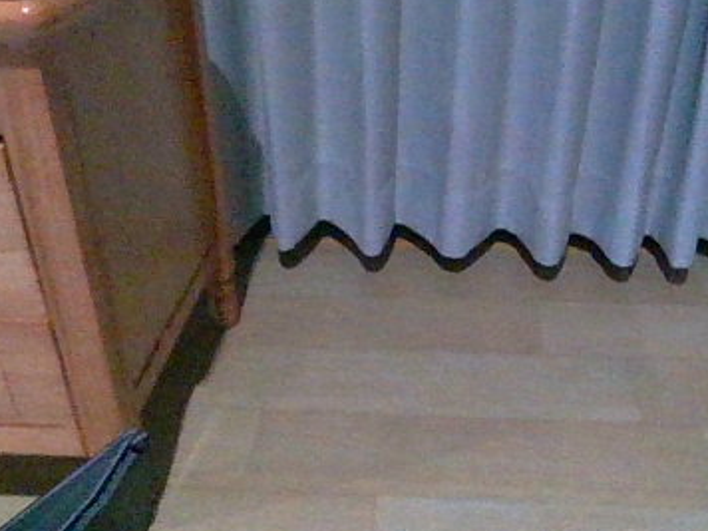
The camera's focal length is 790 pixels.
Estimate depth: point (633, 374). (Unit: cm)
Answer:
96.8
What's the extra depth of point (468, 243) beyond point (108, 354) (cm)?
Answer:
45.4
Which one's nearer, point (458, 354) or point (263, 530)?
Answer:
point (263, 530)
Would you say point (458, 209) or point (307, 434) is farther from the camera?
Answer:
point (458, 209)
From point (633, 374), how far is point (468, 243) (cm)?
Answer:
28.3
